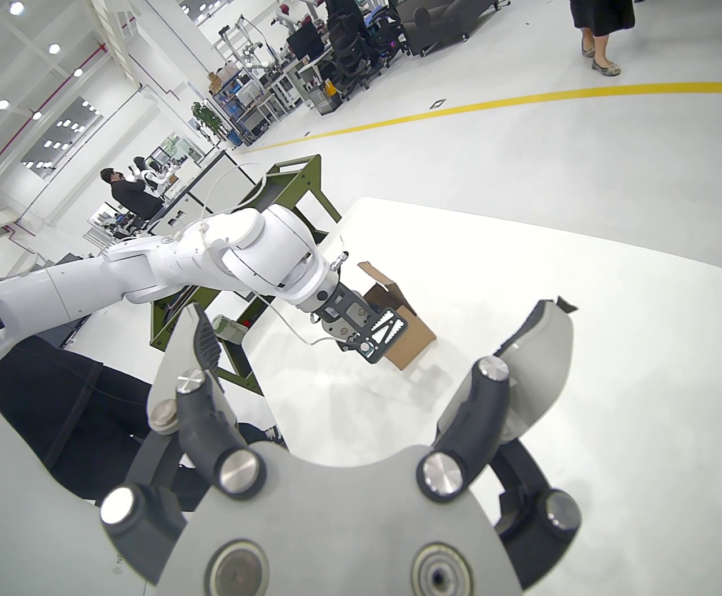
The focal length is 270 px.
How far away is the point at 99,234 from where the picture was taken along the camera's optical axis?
13.212 feet

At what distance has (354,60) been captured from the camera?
3197 millimetres

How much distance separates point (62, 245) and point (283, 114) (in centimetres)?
430.3

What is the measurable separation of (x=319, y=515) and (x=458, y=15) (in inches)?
151.45

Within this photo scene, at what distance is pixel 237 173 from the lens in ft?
5.315

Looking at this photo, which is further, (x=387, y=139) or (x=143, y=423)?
(x=387, y=139)

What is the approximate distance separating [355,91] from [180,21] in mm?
3066

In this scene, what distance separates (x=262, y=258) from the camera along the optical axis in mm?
312

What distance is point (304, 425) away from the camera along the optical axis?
520 millimetres

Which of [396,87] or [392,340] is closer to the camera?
[392,340]

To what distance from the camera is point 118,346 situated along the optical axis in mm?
2752

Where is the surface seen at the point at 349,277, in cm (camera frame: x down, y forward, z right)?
(-1.1, 67.7, -0.8)

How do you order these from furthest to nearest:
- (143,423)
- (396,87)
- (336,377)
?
(396,87)
(143,423)
(336,377)

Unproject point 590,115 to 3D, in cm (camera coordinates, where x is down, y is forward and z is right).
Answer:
(-82.6, 124.8, 119.5)

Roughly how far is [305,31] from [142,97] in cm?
342.8

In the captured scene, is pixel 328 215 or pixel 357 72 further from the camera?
pixel 357 72

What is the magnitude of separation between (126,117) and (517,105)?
5.960 metres

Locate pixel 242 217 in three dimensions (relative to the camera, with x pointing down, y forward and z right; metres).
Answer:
(-0.074, 0.309, -0.126)

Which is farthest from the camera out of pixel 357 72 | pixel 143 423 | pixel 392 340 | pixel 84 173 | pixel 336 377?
pixel 84 173

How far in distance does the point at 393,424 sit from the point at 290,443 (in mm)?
226

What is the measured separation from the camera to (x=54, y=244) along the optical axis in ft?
13.404

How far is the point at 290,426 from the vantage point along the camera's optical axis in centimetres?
53.8

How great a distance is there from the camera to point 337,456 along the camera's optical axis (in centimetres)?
44.6
